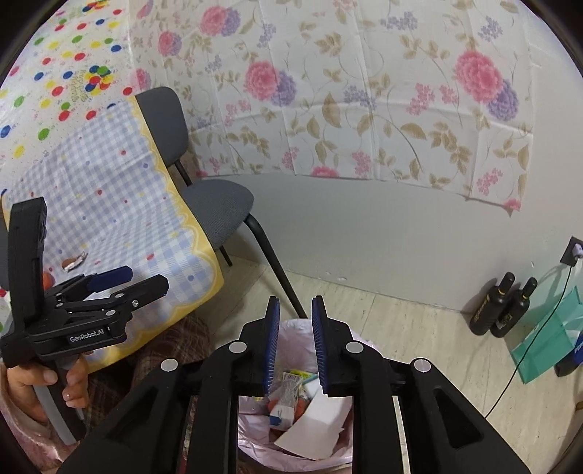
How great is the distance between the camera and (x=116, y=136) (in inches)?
16.98

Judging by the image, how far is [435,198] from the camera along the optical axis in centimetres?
44.0

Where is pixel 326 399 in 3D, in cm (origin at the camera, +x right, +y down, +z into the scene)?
(6.7, 30.6, 37.9)

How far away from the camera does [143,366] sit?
28.5cm

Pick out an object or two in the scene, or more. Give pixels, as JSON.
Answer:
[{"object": "wall socket", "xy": [574, 252]}, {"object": "black cable", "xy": [532, 342]}, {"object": "small crumpled silver wrapper", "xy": [74, 263]}]

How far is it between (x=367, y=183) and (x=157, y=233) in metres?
0.477

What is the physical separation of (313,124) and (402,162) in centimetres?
22.6

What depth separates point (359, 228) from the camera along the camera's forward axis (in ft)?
2.001

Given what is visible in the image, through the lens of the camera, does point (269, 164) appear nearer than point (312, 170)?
No

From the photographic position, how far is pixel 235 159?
2.179 ft

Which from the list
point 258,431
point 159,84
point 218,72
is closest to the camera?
point 258,431

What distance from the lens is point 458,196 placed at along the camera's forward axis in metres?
0.403

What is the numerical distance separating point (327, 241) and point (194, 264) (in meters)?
0.463

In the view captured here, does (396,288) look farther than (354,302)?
No

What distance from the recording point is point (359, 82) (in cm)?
36.1

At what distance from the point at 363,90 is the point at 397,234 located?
1.228ft

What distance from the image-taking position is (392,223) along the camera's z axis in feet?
1.784

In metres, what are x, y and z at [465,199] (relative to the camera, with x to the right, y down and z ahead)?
(0.394, -0.112, 0.398)
